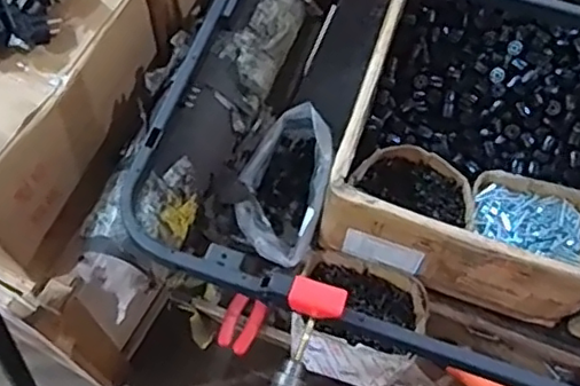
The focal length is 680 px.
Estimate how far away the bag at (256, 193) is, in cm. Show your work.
Edges: (310, 103), (266, 260)
Physical span: about 22.7 cm
Span in the image = sqrt((310 - 266)^2 + (260 - 103)^2) = 163 px
Depth = focal length * physical span / span in the image = 680 * 22.7 / 163 = 94.7 cm
